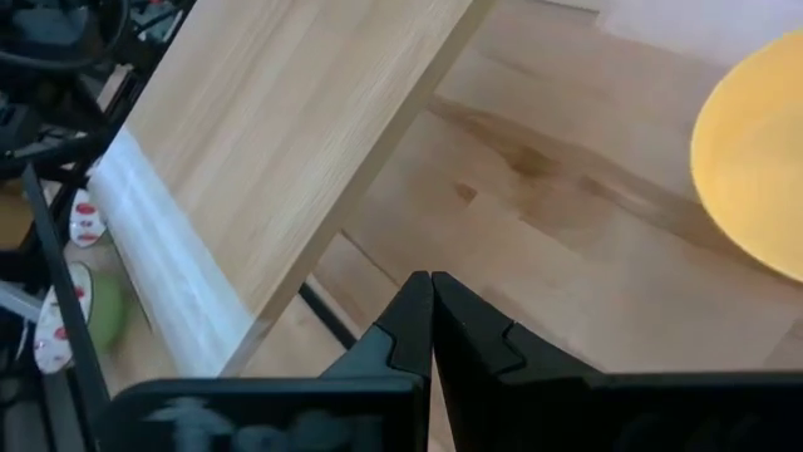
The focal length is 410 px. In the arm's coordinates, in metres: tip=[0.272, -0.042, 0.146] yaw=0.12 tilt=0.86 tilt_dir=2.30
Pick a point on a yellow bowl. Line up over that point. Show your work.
Yellow bowl: pixel (748, 129)
Where the gripper would land: (571, 329)
Gap right in the picture ≈ 0.098 m
Gap up in the picture ≈ 0.091 m
Picture right, in the arm's axes = (cos(yaw), sin(yaw)) = (cos(0.12), sin(0.12)) = (0.993, 0.120)
Picture up, in the arm's axes = (-sin(yaw), cos(yaw)) = (-0.120, 0.993)
Move = gap right × picture right + gap up × picture up = 0.098 × (0.993, 0.120) + 0.091 × (-0.120, 0.993) = (0.086, 0.102) m
New position = tip + move = (0.272, -0.042) + (0.086, 0.102) = (0.358, 0.060) m
Distance to move = √(0.086² + 0.102²) = 0.133 m
Lined up already (within 0.02 m)? 0.133 ≥ 0.02, so no
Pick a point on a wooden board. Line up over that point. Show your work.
Wooden board: pixel (294, 82)
Where the gripper would land: (571, 329)
Gap right in the picture ≈ -0.073 m
Gap up in the picture ≈ 0.103 m
Picture right, in the arm's axes = (cos(yaw), sin(yaw)) = (cos(0.12), sin(0.12)) = (0.993, 0.120)
Picture up, in the arm's axes = (-sin(yaw), cos(yaw)) = (-0.120, 0.993)
Move = gap right × picture right + gap up × picture up = -0.073 × (0.993, 0.120) + 0.103 × (-0.120, 0.993) = (-0.085, 0.094) m
New position = tip + move = (0.272, -0.042) + (-0.085, 0.094) = (0.187, 0.052) m
Distance to move = √((-0.085)² + 0.094²) = 0.127 m
Lined up already (within 0.02 m)? 0.127 ≥ 0.02, so no
